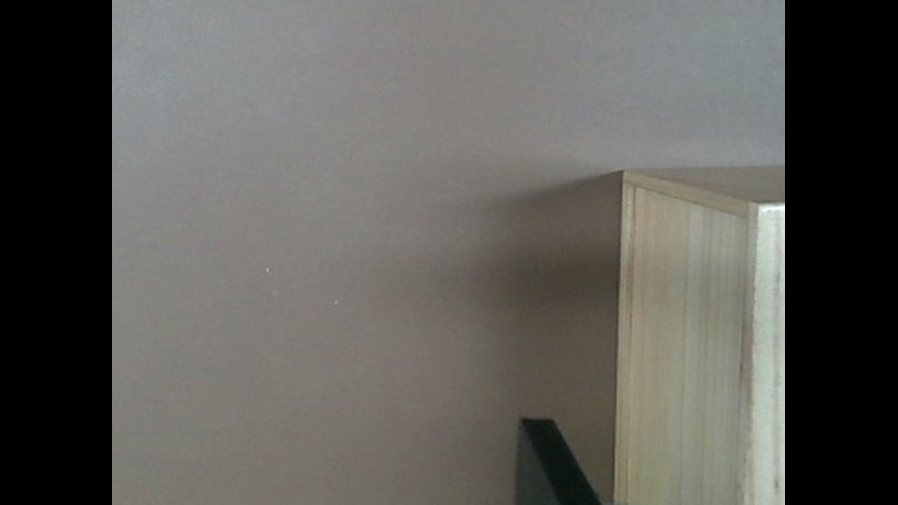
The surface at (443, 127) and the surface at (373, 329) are 18.8 cm apart.
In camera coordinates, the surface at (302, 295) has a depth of 64.0 cm.
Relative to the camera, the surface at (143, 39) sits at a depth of 57.9 cm.
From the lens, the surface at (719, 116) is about 66.0 cm away.
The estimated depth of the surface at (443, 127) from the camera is 62.9 cm.
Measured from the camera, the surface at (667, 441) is 60.2 cm away.
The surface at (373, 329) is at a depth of 65.4 cm.
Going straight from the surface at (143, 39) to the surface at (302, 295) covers 26.0 cm.
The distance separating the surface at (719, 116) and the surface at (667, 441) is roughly 27.7 cm.
